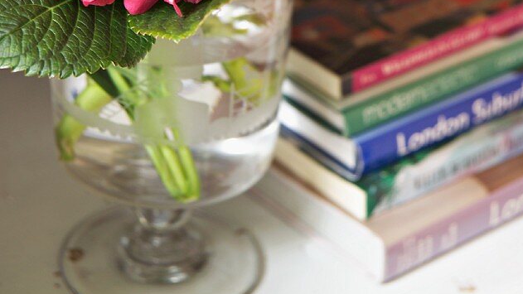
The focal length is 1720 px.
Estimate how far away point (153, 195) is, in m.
0.658
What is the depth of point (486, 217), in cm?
72.4
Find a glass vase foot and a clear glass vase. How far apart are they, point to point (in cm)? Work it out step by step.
Glass vase foot: pixel (160, 265), depth ≈ 69.5 cm
Clear glass vase: pixel (174, 162), depth ≈ 64.5 cm
Difference across the image ≈ 4.8 cm
Depth difference = 69.5 − 64.5 = 5.0 cm
Total distance = √(difference across the image² + depth difference²) = √(4.8² + 5.0²) = 6.9 cm
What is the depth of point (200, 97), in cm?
63.9
